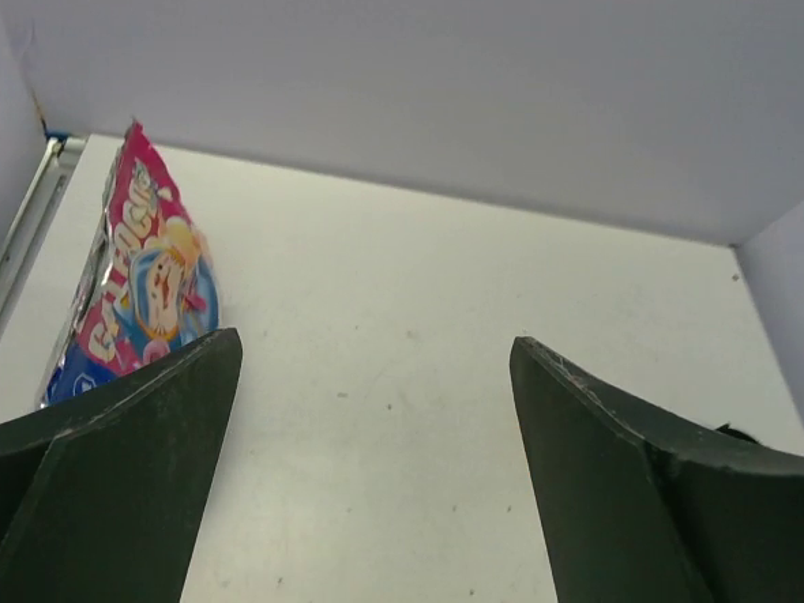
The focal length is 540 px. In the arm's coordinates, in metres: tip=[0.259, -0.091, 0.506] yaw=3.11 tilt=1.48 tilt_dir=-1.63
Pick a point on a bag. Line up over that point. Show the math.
Bag: at (134, 271)
Where the gripper would land: (262, 558)
Offset right in the image ≈ -0.133 m
Offset up in the image ≈ 0.156 m
Image right, in the arm's axes = (cos(yaw), sin(yaw)) = (cos(3.11), sin(3.11)) = (-1.000, 0.032)
Image up, in the arm's axes = (-sin(yaw), cos(yaw)) = (-0.032, -1.000)
Move = offset right × image right + offset up × image up = -0.133 × (-1.000, 0.032) + 0.156 × (-0.032, -1.000) = (0.128, -0.160) m
Target = tip + move = (0.259, -0.091) + (0.128, -0.160) = (0.387, -0.251) m
Distance to move = √(0.128² + (-0.160)²) = 0.205 m
Lined up to begin with (within 0.02 m)? 0.205 ≥ 0.02, so no
